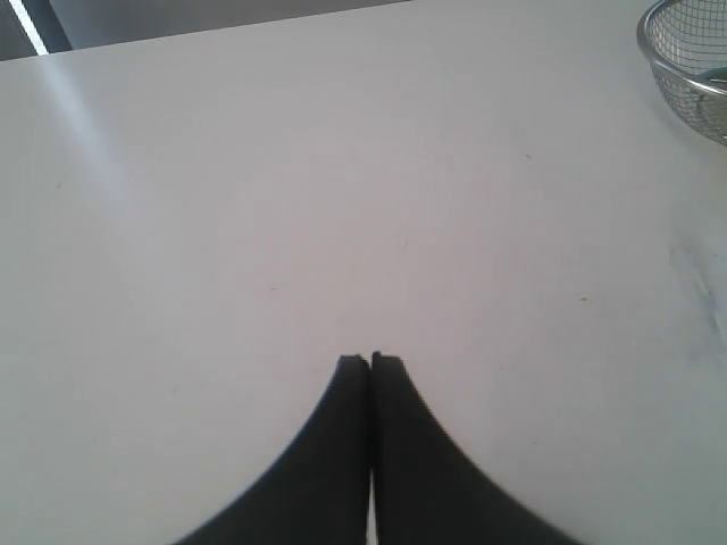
> What's the depth of pixel (134, 18) in this frame?
That's 105.4 cm.
> Pixel (448, 234) vs pixel (644, 478): is the first one nearer the camera? (Y/N)
N
> Does pixel (48, 494) or pixel (176, 261) sit farther from the camera?
Pixel (176, 261) is the farther one.
